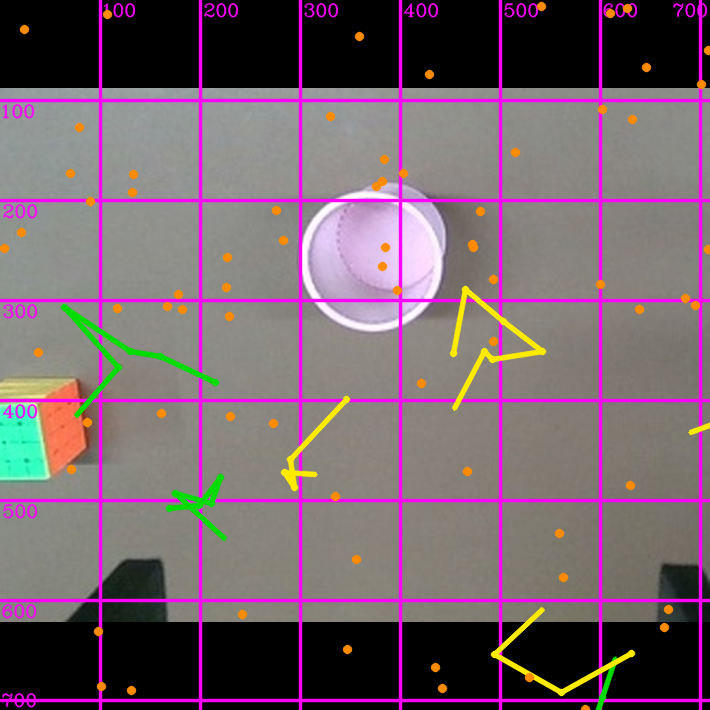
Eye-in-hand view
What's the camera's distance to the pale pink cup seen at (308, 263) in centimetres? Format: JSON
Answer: {"value_cm": 53.4}
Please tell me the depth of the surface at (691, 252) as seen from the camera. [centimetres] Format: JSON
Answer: {"value_cm": 58.1}
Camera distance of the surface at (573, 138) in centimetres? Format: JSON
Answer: {"value_cm": 57.4}
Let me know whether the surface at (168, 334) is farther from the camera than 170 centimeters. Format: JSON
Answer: {"value": false}
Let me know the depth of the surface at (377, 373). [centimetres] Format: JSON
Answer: {"value_cm": 65.1}
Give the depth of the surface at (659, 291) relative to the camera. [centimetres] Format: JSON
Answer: {"value_cm": 59.3}
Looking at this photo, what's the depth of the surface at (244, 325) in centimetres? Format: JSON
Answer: {"value_cm": 65.9}
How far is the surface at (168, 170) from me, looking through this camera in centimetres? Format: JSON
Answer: {"value_cm": 63.5}
